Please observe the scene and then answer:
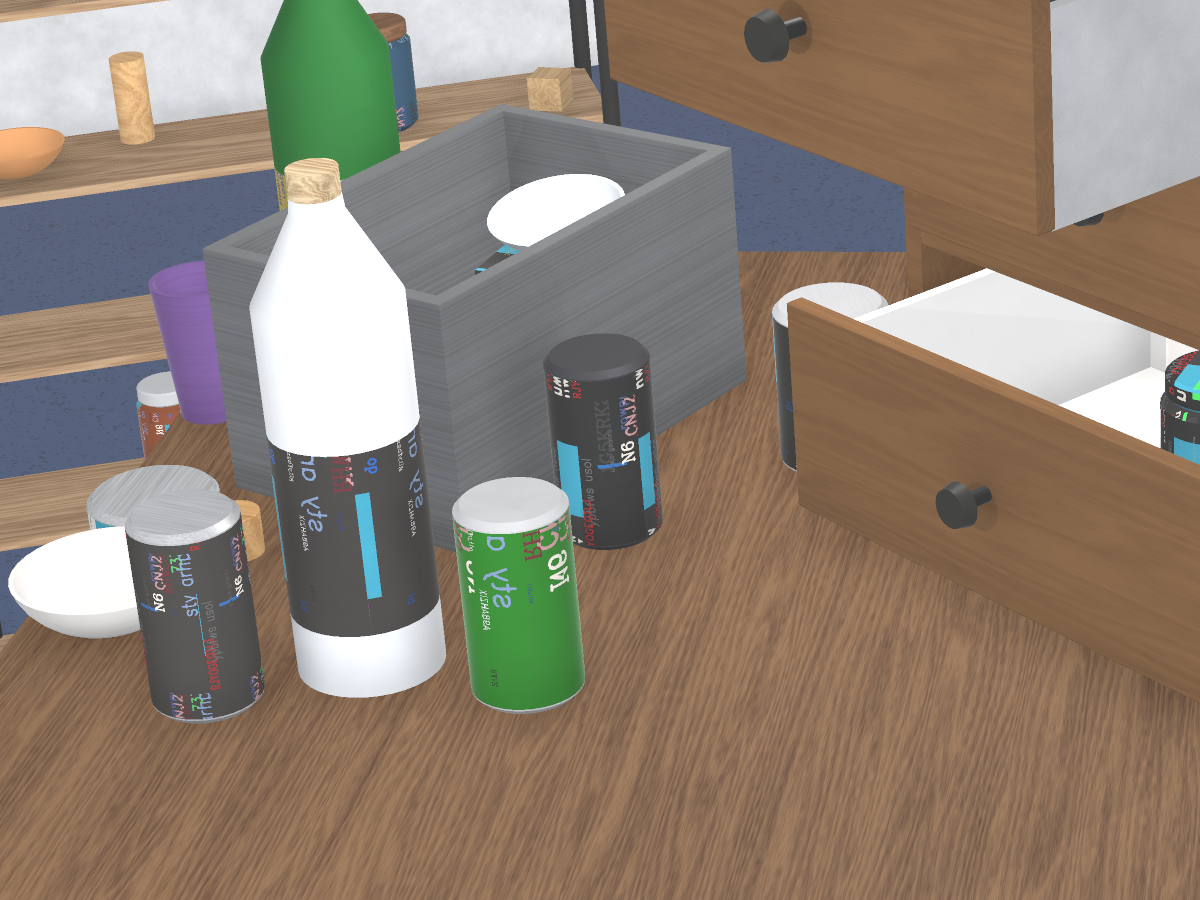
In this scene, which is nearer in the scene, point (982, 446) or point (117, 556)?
point (982, 446)

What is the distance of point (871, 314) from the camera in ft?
6.751

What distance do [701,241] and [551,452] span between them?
0.221 m

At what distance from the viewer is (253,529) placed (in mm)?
2097

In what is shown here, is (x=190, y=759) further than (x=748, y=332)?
No

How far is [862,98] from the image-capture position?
67.00 inches

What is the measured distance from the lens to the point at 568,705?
1905 mm

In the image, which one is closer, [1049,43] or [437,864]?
[1049,43]

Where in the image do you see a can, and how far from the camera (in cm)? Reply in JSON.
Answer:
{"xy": [519, 594], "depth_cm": 186.3}

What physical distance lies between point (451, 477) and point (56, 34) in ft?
9.910

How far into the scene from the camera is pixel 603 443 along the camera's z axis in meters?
2.042

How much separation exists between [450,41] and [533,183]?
2.829 meters

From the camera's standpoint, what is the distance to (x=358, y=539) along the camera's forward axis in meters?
1.889

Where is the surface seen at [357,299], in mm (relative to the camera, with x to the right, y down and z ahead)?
(-134, -83, 1838)

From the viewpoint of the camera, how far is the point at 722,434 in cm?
221.7

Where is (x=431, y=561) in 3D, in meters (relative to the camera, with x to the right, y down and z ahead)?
(-0.098, 0.065, 1.931)

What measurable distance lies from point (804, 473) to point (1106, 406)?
0.234 m

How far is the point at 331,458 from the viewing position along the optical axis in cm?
186.7
